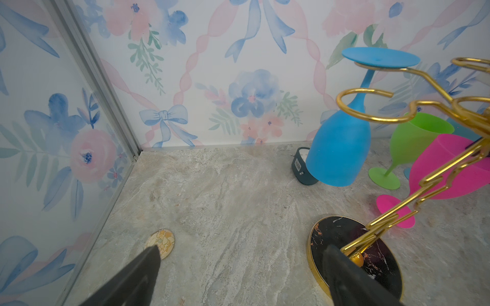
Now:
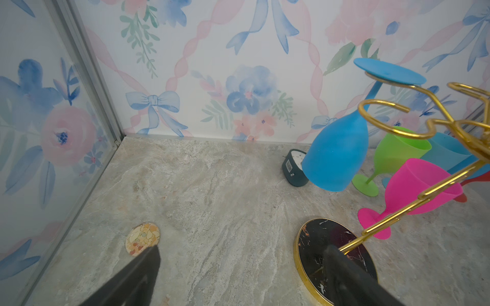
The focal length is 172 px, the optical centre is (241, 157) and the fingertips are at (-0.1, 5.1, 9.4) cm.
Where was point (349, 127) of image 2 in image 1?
[348, 119]
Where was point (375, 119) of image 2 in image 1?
[353, 109]
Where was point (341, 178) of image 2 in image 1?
[346, 172]
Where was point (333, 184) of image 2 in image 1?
[338, 179]
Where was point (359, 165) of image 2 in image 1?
[364, 157]
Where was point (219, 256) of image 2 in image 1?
[231, 258]
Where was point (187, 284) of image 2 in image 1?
[200, 286]
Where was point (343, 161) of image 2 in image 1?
[345, 154]
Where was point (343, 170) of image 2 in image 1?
[347, 164]
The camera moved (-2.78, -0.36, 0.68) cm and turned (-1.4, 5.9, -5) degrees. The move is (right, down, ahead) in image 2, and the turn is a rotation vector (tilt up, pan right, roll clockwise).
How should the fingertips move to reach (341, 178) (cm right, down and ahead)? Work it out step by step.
In image 1: (346, 172)
Lens distortion: small
Corrected for the turn = (346, 172) rotated by (1.4, -5.9, 5) degrees = (321, 175)
Shift in x = 321 − 341 = -20 px
Pixels from centre = 321 − 241 = 80 px
Depth = (focal length × move right − pixels from centre × move ahead) / shift = (172 × (-2.78) − 80 × 0.68) / (-20) = (-478.16 − 54.4) / (-20) = -532.56 / (-20) = 26.6 cm
Right of the camera ≈ 15.6 cm
Down from the camera ≈ 3.1 cm
From the fingertips = (right, down, depth) − fingertips = (15.6, 3.1, 26.6) − (-0.1, 5.1, 9.4) = (15.7, -2.0, 17.2) cm
Would closing now pinch that exact spot? no
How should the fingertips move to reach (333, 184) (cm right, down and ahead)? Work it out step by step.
In image 1: (338, 179)
Lens distortion: small
Corrected for the turn = (338, 179) rotated by (1.4, -5.9, 5) degrees = (314, 181)
Shift in x = 314 − 333 = -19 px
Pixels from centre = 314 − 241 = 73 px
Depth = (focal length × move right − pixels from centre × move ahead) / shift = (172 × (-2.78) − 73 × 0.68) / (-19) = (-478.16 − 49.64) / (-19) = -527.8 / (-19) = 27.8 cm
Right of the camera ≈ 15.0 cm
Down from the camera ≈ 4.1 cm
From the fingertips = (right, down, depth) − fingertips = (15.0, 4.1, 27.8) − (-0.1, 5.1, 9.4) = (15.1, -1.0, 18.4) cm
Would closing now pinch that exact spot? no
